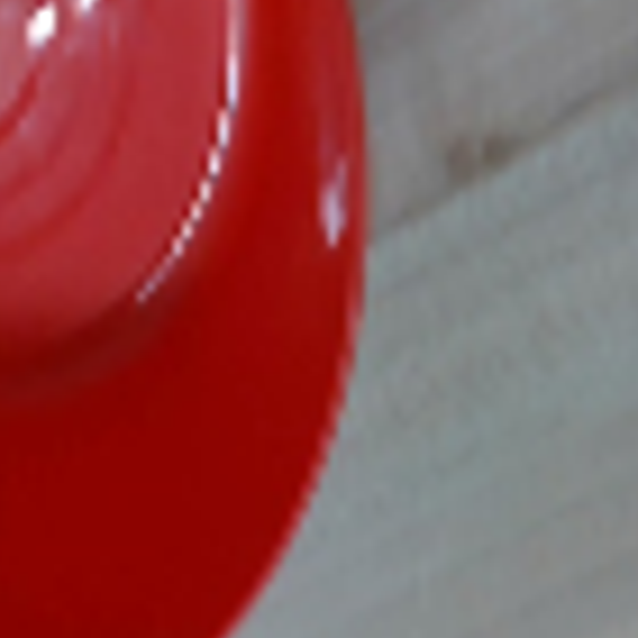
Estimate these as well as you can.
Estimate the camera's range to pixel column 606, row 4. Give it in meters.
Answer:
0.16 m
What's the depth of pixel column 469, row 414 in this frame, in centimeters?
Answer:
18 cm
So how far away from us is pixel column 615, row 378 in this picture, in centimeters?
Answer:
18 cm
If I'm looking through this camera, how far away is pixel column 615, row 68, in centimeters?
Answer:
16 cm
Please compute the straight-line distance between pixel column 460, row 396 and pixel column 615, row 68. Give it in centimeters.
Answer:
5 cm
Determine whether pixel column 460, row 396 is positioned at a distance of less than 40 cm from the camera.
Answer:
yep
